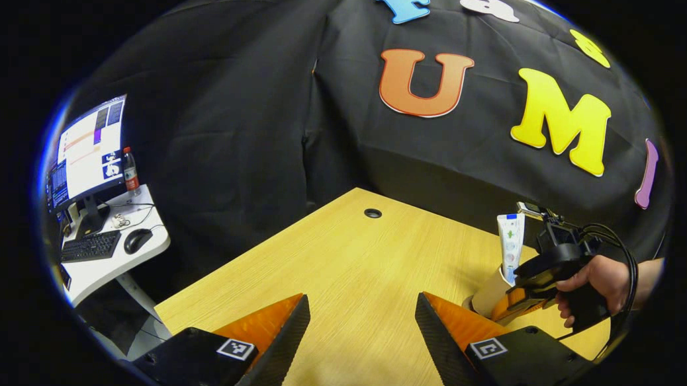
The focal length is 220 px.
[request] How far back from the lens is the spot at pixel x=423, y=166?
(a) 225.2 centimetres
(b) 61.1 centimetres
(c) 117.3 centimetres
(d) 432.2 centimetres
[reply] b
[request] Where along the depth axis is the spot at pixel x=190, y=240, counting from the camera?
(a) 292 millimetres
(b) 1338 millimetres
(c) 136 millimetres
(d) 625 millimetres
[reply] d
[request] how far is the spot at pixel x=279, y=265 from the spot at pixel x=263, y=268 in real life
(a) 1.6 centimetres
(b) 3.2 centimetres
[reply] b
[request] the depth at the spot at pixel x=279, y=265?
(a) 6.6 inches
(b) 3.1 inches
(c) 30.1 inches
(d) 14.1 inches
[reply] d
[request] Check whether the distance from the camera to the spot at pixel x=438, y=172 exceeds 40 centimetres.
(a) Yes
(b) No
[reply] a
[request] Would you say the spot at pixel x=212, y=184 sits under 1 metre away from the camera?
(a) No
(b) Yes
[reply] b
